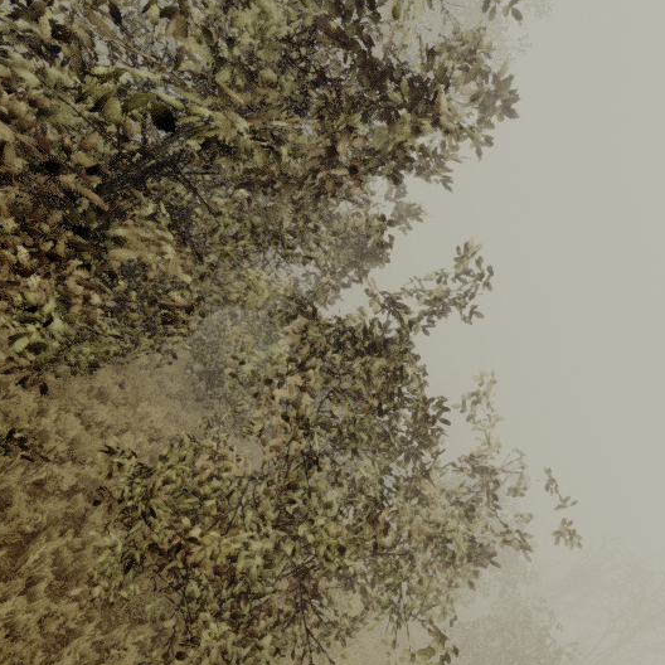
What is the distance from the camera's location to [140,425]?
7992 millimetres

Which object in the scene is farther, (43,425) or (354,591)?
(43,425)

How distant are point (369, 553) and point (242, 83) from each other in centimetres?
496

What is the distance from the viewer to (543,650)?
13.5 meters

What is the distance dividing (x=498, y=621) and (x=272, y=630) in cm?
1643

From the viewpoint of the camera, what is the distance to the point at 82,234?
292 centimetres

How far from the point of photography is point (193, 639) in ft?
11.9

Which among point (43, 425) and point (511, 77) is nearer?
point (511, 77)

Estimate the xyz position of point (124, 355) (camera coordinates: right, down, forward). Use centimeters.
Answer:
(-233, 28, 461)

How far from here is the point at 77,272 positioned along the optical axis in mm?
3456

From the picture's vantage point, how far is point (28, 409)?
18.5ft

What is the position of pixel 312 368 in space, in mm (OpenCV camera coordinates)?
(-183, 361, 3901)

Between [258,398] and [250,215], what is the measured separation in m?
1.89

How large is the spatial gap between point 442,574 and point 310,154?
4746 millimetres

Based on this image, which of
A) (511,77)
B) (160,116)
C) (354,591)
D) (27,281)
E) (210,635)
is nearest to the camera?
(160,116)

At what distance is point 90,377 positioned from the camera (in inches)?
297

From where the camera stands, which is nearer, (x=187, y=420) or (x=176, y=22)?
(x=176, y=22)

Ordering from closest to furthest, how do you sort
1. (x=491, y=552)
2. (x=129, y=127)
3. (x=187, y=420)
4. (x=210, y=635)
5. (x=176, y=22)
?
(x=176, y=22) < (x=129, y=127) < (x=210, y=635) < (x=491, y=552) < (x=187, y=420)

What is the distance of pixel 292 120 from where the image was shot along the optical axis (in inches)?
78.2

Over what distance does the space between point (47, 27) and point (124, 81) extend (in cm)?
213

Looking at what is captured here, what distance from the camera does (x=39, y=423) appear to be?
610 centimetres

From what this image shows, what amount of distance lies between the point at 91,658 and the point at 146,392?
185 inches
